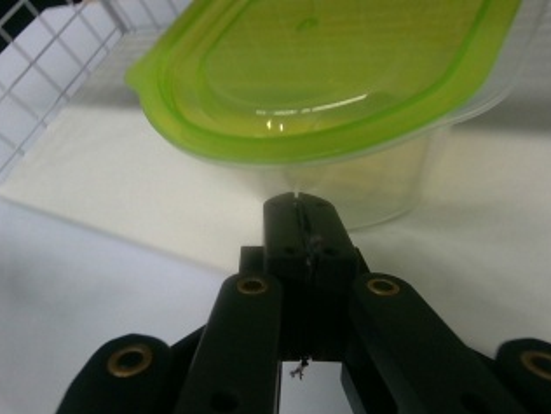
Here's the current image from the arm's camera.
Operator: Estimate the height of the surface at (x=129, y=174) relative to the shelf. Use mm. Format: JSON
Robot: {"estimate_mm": 0}
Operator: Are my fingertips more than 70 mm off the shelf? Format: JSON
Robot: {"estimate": false}
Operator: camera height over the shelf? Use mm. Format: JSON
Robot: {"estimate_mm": 122}
